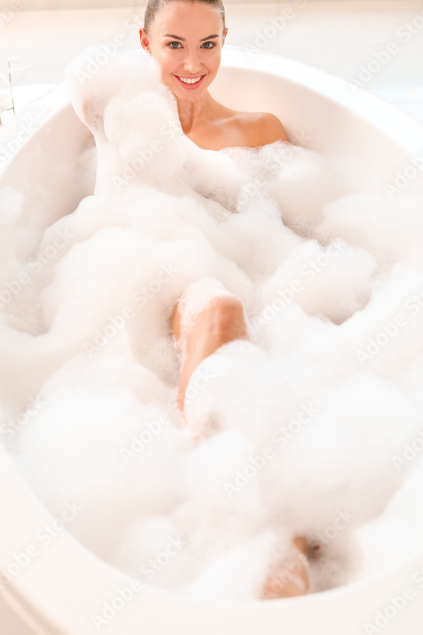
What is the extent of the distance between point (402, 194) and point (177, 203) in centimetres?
50

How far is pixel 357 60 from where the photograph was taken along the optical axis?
3.27 m

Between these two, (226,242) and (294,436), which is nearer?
(294,436)

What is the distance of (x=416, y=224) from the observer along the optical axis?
1.58m

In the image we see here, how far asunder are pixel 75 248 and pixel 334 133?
735mm

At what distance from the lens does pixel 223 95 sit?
2084 millimetres

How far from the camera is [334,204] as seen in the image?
186 centimetres

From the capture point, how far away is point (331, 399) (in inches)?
48.9

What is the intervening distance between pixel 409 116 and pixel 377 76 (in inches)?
60.5

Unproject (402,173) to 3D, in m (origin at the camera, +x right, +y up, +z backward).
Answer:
(0.42, 0.31, -1.65)

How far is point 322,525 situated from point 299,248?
823mm

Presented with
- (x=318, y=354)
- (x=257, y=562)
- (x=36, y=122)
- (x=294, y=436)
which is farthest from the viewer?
(x=36, y=122)

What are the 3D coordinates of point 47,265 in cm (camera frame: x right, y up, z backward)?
(-35, 11, -159)

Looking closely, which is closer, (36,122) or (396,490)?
(396,490)

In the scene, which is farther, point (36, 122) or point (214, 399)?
point (36, 122)

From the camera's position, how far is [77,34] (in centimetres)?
360

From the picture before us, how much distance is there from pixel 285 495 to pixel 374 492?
0.41 ft

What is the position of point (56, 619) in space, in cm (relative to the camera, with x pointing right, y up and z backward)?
(-16, -32, -79)

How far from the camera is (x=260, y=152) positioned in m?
1.98

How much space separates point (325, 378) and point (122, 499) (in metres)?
0.44

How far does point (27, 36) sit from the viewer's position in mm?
3634

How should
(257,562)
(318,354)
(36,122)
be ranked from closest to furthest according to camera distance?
(257,562)
(318,354)
(36,122)

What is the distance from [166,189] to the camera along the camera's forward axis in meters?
1.76
